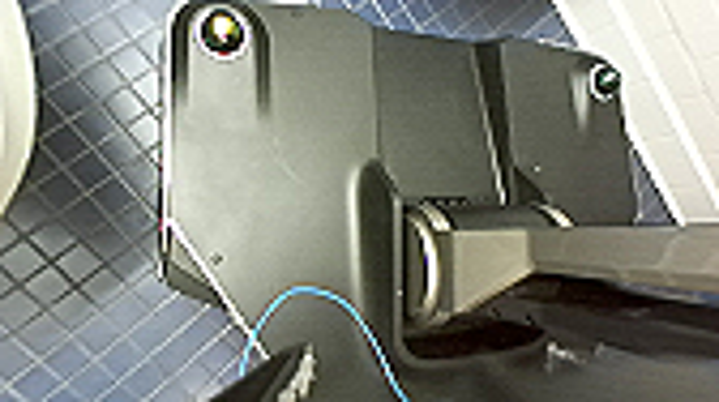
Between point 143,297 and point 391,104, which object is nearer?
point 391,104

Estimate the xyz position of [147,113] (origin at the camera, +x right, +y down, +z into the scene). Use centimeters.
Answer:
(-33.8, -16.3, 62.8)

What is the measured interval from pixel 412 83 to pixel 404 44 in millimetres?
59

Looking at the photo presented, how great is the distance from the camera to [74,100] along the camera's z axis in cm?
59.5

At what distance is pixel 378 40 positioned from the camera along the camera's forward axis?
0.52m

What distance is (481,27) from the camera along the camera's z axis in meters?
0.86

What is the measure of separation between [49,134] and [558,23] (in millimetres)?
1083

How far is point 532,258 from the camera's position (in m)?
0.28

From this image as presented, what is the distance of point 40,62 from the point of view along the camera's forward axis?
580mm

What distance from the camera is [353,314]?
406mm

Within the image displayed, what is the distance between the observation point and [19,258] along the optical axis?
22.42 inches

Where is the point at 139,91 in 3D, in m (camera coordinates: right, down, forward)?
(-0.350, -0.197, 0.624)

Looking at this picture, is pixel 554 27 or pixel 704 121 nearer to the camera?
pixel 704 121

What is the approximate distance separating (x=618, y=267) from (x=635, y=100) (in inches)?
33.45

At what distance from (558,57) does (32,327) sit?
2.893ft

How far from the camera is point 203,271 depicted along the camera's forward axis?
14.67 inches

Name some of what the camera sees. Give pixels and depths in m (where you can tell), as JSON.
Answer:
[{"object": "shiny round fitting", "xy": [224, 32], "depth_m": 0.387}, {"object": "jointed grey bar", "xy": [558, 250], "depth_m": 0.255}, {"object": "thin blue cable", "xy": [323, 292]}]

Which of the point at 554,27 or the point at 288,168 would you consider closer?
the point at 288,168
